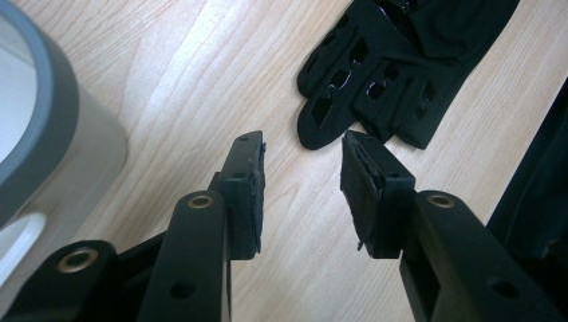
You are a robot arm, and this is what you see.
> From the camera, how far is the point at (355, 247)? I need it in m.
0.185
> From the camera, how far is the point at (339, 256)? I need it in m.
0.183
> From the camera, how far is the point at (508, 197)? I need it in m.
0.244
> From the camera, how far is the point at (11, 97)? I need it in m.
0.162
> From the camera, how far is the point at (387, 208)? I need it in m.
0.080
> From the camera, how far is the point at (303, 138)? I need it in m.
0.180
